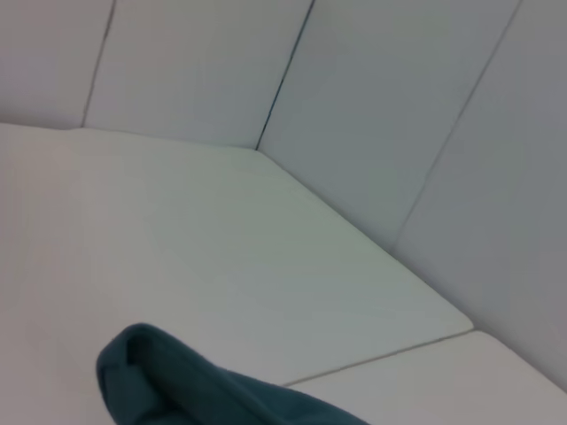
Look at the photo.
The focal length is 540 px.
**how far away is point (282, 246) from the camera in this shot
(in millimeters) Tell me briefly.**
From where the picture was taken, point (282, 246) is about 803 millimeters away.

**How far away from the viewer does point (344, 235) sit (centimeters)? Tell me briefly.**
The estimated depth of point (344, 235) from the camera is 93.4 centimeters.

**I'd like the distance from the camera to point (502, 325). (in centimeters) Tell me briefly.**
The camera sees point (502, 325) at a depth of 80.8 centimeters.

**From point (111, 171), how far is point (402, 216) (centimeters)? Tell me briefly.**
Point (111, 171) and point (402, 216) are 48.4 centimeters apart.

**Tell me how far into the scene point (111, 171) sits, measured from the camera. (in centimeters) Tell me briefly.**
From the viewpoint of this photo, point (111, 171) is 80.7 centimeters away.

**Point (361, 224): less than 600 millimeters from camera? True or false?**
False

